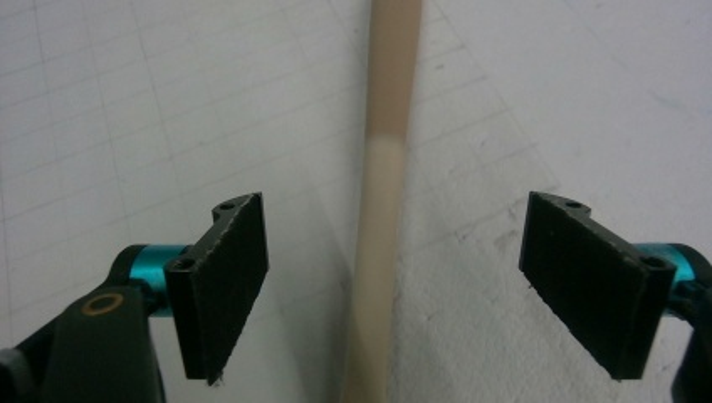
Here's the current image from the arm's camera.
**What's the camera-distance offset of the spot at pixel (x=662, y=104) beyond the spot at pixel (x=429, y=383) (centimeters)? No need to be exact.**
My estimate is 3 cm.

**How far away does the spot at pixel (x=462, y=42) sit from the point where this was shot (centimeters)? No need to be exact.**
The depth is 17 cm.

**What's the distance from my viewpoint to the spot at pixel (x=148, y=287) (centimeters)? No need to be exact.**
Close to 7 cm.

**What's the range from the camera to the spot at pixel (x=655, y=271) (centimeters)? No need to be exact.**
Approximately 6 cm.

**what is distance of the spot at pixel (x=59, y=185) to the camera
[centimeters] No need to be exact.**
I'd say 15 cm.

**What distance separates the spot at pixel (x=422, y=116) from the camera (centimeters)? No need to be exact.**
Approximately 16 cm.

